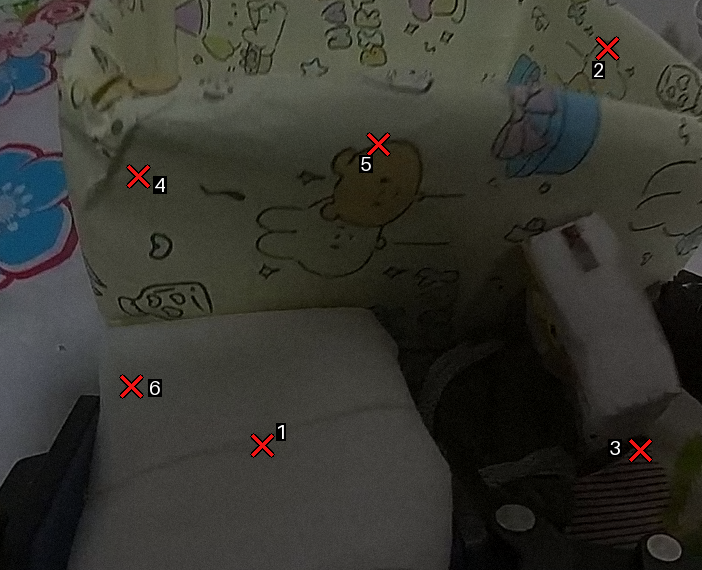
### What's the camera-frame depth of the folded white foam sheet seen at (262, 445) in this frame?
9.2 cm

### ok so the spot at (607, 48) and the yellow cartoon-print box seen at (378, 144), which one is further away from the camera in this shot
the spot at (607, 48)

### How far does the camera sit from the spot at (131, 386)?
10.7 cm

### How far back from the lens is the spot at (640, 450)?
17.3 cm

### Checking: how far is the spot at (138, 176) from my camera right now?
9.5 cm

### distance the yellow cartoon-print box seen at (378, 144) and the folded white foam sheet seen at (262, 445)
5.9 cm

